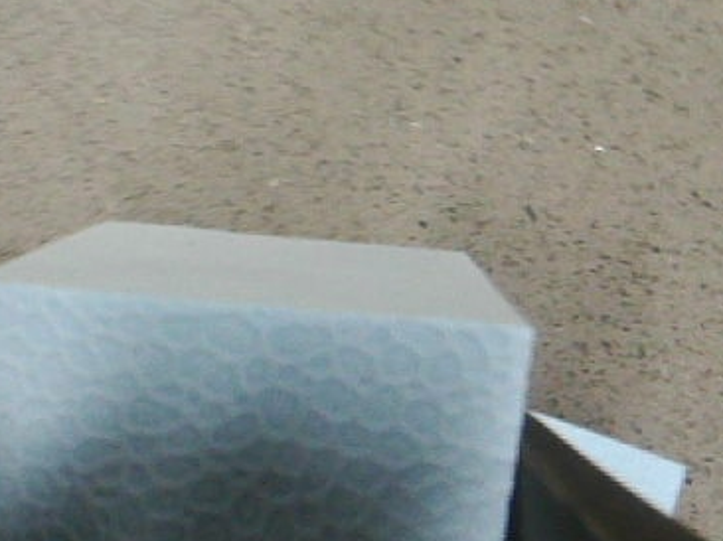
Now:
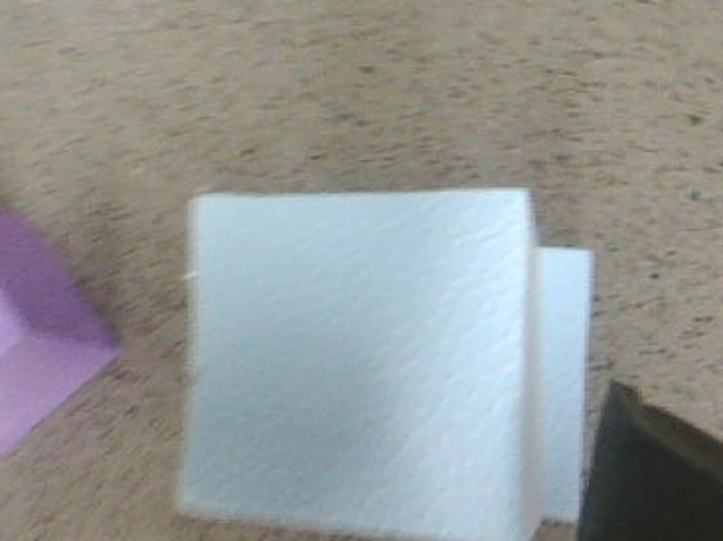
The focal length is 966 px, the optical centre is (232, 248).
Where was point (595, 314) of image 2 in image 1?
hidden
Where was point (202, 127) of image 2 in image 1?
hidden
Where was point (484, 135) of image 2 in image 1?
[534, 309]
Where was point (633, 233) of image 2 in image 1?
[675, 433]
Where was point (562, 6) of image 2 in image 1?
[623, 196]
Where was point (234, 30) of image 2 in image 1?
[292, 163]
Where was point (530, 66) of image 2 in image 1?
[586, 248]
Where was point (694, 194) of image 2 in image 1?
out of view
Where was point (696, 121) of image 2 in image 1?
out of view
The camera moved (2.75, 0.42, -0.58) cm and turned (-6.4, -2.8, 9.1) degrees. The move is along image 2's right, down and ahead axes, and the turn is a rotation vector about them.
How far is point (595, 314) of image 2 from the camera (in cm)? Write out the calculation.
Same point in image 1: hidden, so can't triangulate
Depth by eye ≈ 26.9 cm
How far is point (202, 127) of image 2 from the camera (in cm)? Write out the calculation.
Same point in image 1: hidden, so can't triangulate
Depth by eye ≈ 31.9 cm
